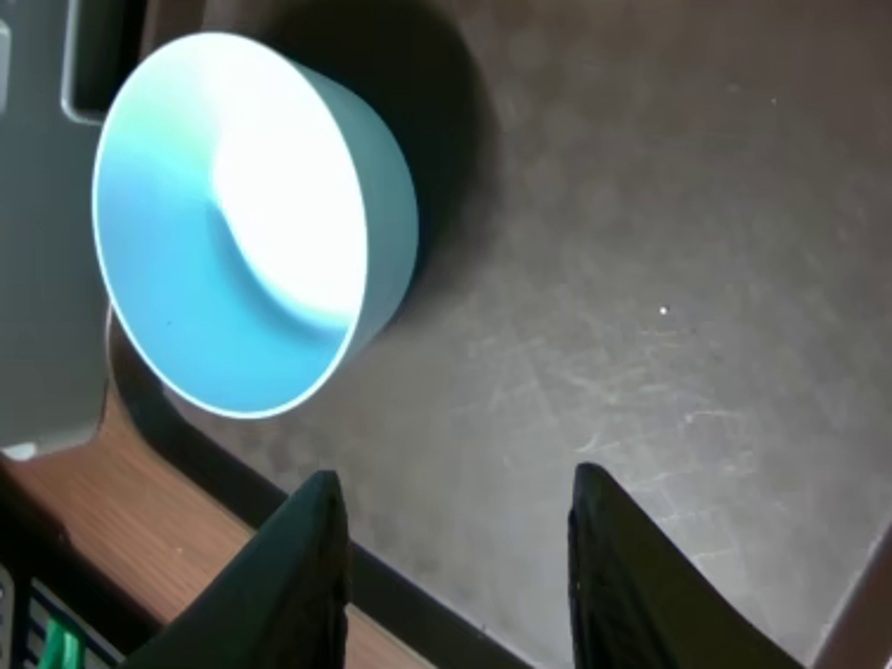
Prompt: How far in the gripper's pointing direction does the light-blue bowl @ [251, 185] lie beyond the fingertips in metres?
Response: ~0.199 m

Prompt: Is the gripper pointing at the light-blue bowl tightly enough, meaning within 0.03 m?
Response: No

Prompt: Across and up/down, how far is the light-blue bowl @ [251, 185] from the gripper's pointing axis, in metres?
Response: Left: 0.073 m and down: 0.025 m

